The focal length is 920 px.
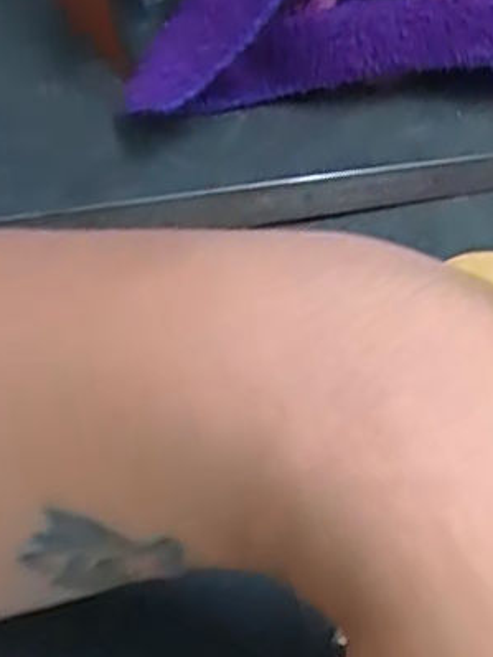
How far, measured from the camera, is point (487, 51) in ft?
1.12

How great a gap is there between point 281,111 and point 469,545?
0.843 feet

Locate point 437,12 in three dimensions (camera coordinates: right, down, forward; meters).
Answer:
(0.071, -0.118, 0.337)

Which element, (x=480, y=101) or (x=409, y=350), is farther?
(x=480, y=101)

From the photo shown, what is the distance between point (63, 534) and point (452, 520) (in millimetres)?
65

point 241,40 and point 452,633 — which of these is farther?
point 241,40

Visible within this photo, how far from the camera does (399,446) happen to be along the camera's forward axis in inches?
4.83

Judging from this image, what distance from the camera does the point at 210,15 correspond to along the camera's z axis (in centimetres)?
33.8

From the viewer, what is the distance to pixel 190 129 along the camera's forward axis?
341 millimetres

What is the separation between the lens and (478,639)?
0.384 ft

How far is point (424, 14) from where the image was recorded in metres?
0.34

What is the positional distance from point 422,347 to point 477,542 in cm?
2.9

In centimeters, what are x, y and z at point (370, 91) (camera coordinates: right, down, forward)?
(4.7, -9.0, 34.4)

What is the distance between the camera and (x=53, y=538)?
0.495 feet

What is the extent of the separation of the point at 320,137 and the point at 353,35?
0.04 meters

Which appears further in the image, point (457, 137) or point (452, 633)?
point (457, 137)

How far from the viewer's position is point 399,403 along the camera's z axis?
0.13 metres

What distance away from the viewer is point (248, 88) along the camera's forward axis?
13.55 inches

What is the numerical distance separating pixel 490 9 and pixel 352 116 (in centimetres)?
6.6

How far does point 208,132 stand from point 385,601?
252 mm

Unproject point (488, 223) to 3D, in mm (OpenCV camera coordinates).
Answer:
(85, -37, 318)
